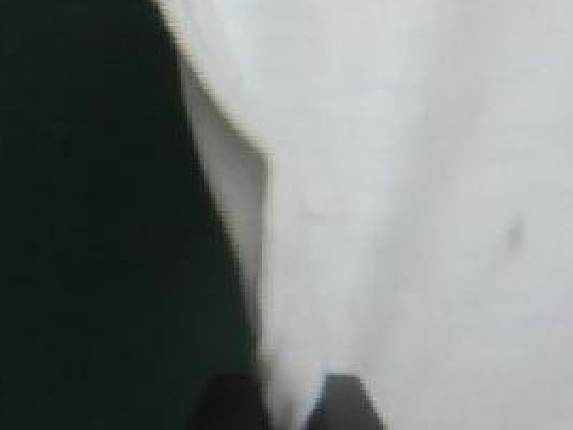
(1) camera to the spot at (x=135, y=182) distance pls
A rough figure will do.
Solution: The depth is 22 centimetres.
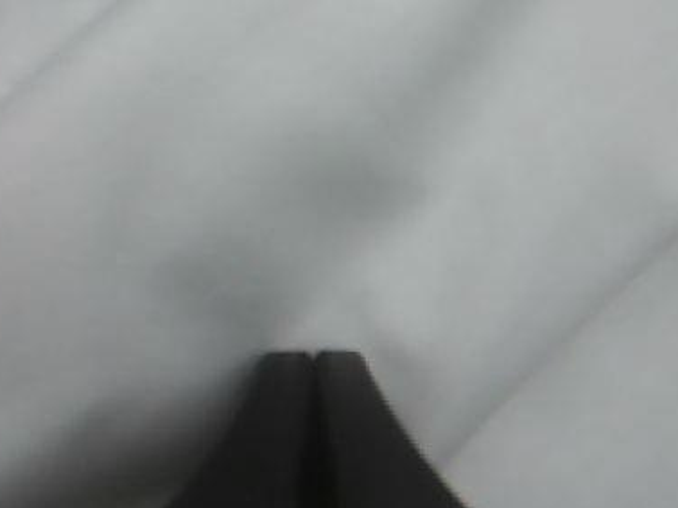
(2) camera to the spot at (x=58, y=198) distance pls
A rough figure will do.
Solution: The depth is 11 centimetres.
